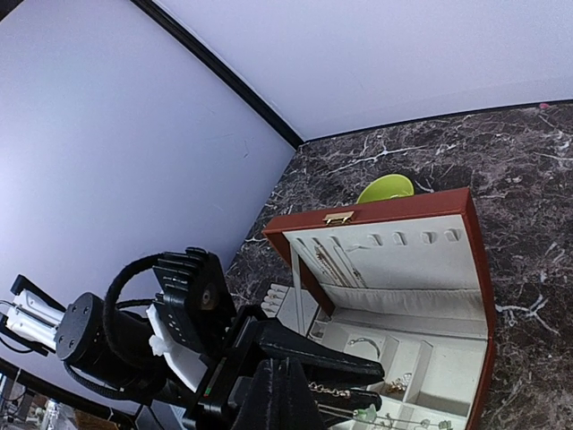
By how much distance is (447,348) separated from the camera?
1.047 ft

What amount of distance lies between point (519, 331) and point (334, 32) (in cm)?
61.5

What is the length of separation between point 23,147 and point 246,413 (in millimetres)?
801

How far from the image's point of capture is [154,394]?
0.655 ft

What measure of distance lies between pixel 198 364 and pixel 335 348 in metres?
0.301

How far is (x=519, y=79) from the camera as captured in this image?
0.397 meters

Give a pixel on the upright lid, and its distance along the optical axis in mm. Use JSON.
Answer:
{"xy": [403, 269], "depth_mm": 289}

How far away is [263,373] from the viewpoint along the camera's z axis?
0.270ft

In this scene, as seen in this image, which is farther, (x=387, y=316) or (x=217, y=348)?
(x=387, y=316)

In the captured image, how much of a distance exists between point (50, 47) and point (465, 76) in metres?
0.961

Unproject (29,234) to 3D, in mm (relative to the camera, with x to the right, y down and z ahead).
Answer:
(-594, 44, 565)

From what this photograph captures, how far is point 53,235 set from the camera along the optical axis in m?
0.602

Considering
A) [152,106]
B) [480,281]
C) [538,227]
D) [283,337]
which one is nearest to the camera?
[283,337]

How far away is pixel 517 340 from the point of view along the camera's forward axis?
26.2cm

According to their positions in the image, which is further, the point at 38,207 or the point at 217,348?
the point at 38,207

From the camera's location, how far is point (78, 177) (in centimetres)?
63.5

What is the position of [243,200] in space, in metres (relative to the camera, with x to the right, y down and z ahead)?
(-0.101, -0.046, 0.902)

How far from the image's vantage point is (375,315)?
1.201 ft
